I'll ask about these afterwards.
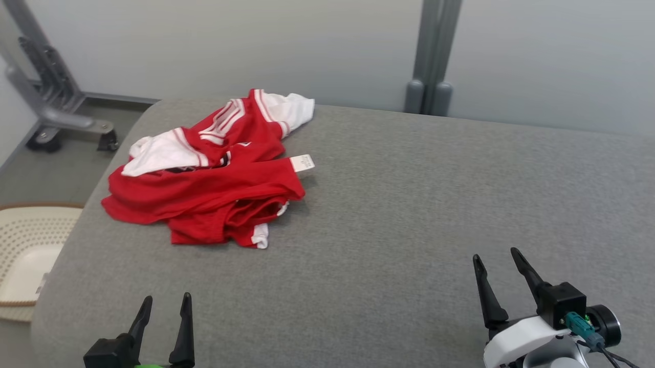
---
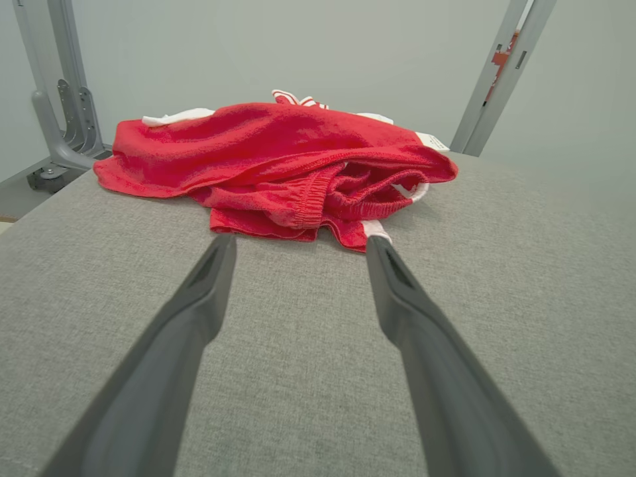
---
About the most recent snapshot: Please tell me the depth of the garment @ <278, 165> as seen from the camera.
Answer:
25.7 cm
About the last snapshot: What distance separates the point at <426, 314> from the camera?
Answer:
7.7 cm
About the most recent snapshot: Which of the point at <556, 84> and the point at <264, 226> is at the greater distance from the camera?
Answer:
the point at <556, 84>
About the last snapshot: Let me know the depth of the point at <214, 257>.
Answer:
9.2 cm
